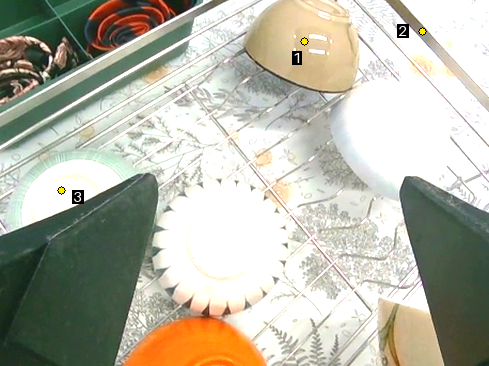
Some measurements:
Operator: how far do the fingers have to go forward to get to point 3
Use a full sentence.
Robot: In the pointing direction, the distance still to close between the jaws and point 3 is 78 millimetres.
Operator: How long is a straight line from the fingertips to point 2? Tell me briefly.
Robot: Right now, point 2 is 300 millimetres from the gripper tips.
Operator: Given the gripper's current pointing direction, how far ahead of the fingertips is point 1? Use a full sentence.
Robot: The gripper's remaining advance to be level with point 1 is 203 millimetres.
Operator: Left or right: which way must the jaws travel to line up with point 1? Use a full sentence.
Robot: Compared with the jaws, point 1 is off to the right.
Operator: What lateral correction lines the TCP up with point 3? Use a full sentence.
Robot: Seen from the wrist camera, point 3 is offset from the fingertips by 158 millimetres to the left.
